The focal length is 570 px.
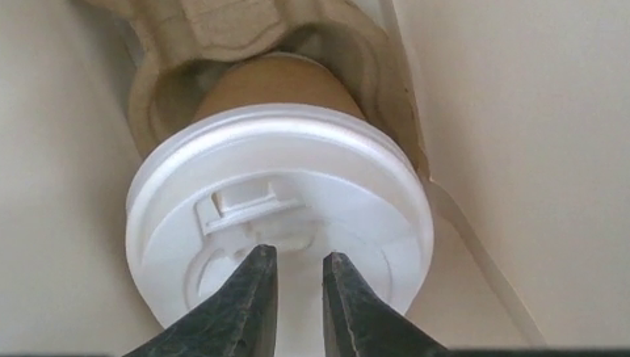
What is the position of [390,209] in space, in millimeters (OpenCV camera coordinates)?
(19, 8, 146)

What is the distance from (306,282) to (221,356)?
0.263ft

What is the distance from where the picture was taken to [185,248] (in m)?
0.151

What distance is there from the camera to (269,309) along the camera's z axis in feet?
0.404

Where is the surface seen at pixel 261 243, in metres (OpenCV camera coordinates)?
(-0.014, 0.018, 0.152)

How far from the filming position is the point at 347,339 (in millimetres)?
87

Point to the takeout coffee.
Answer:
[278, 200]

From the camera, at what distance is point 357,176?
14.3 cm

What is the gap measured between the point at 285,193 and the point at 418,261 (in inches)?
1.69

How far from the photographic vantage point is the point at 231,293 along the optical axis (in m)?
0.107

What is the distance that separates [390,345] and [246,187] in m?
0.071

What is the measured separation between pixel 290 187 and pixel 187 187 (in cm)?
2.6

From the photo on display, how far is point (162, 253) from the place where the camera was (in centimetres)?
15.1

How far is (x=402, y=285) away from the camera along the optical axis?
0.534 feet

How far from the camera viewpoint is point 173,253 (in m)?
0.152
